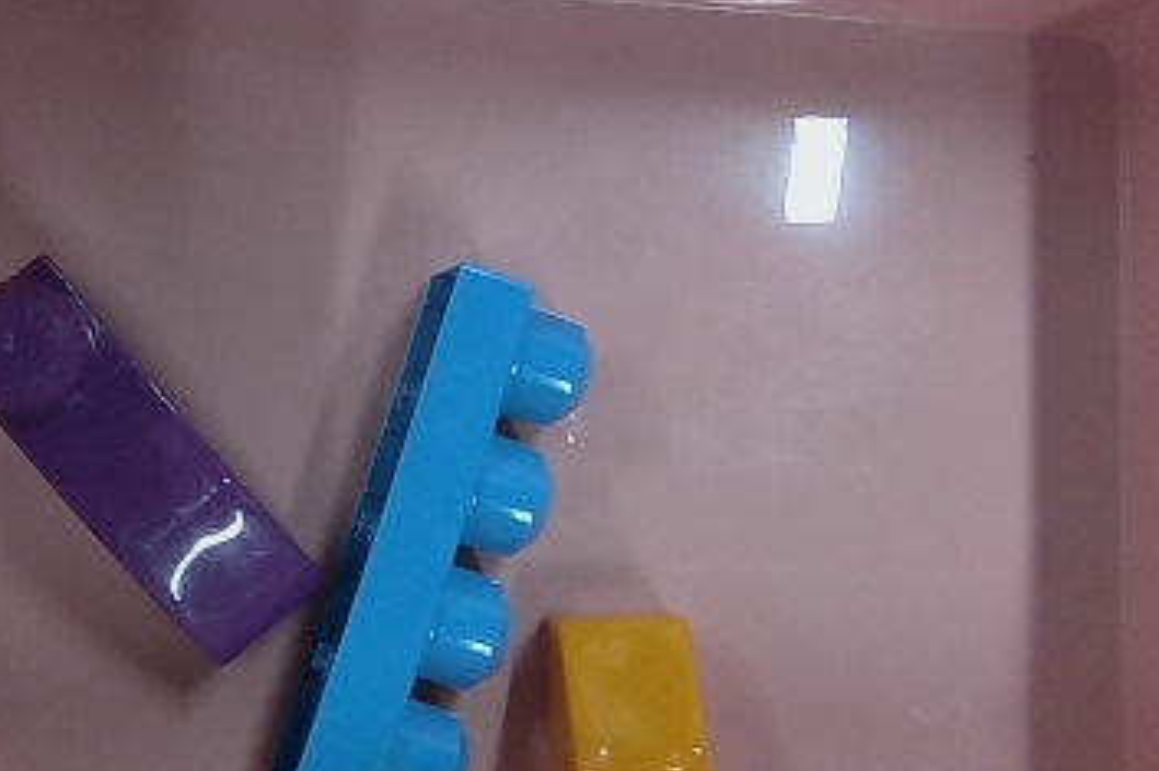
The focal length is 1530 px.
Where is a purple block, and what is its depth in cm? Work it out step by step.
Location: (119, 451)
Endpoints: (70, 508), (180, 414)
Span in pixels = sqrt((180 - 70)^2 + (508 - 414)^2) = 145 px
Actual span: about 3.1 cm
Depth = focal length * actual span / span in pixels = 1530 * 3.1 / 145 = 32.7 cm
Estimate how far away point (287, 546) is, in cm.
34.5
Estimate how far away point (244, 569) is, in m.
0.343
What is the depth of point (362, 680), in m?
0.340
